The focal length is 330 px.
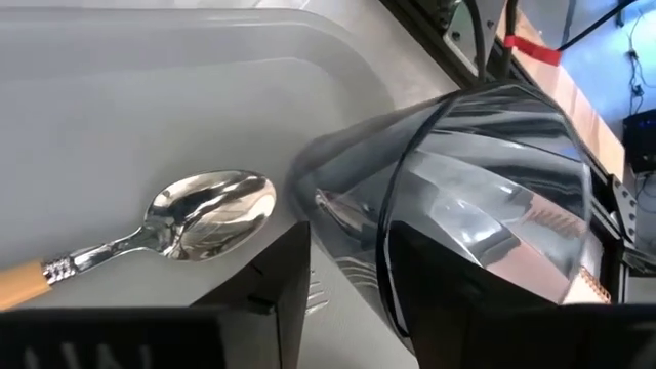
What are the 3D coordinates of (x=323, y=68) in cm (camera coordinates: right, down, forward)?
(-0.2, -7.7, 22.1)

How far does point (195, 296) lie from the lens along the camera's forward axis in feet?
0.518

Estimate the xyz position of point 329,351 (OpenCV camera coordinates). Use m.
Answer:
(0.002, 0.094, 0.186)

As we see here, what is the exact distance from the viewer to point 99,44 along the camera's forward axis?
15.5 cm

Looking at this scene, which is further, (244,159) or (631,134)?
(631,134)

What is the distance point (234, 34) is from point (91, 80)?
0.247ft

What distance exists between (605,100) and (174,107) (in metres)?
3.339

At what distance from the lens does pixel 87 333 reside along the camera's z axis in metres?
0.034

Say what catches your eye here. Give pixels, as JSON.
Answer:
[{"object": "cup", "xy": [482, 195]}]

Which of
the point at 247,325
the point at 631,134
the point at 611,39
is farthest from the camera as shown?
the point at 611,39

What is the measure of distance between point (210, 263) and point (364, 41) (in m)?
0.189

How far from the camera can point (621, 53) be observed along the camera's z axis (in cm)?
292.2

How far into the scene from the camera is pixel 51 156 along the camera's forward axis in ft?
0.461

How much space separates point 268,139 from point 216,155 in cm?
3.1

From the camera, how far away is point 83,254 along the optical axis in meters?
0.139

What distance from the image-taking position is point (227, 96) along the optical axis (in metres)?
0.185

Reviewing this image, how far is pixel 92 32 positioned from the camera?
0.501 ft

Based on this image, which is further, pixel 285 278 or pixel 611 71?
pixel 611 71
